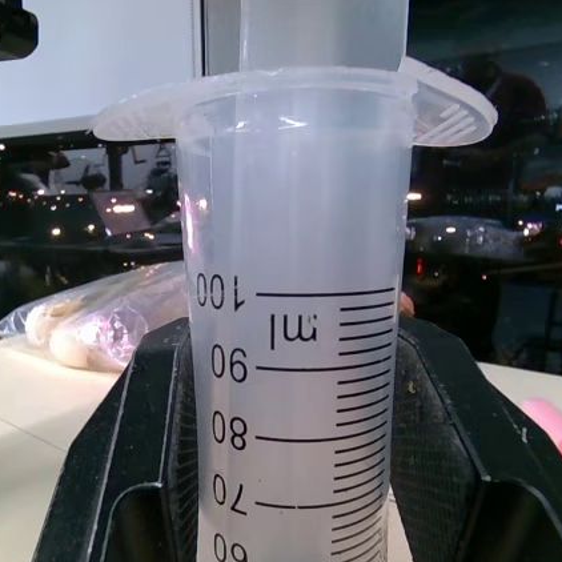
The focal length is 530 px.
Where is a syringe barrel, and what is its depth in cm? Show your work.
Location: (288, 31)
Edges: (241, 33), (405, 33)
Apparent size = 405 - 241 = 164 px
True size ≈ 2.2 cm
Distance from the camera = focal length × true size / apparent size = 530 × 2.2 / 164 = 7.1 cm
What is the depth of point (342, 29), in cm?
6.7
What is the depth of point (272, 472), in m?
0.074
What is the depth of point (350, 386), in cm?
7.2
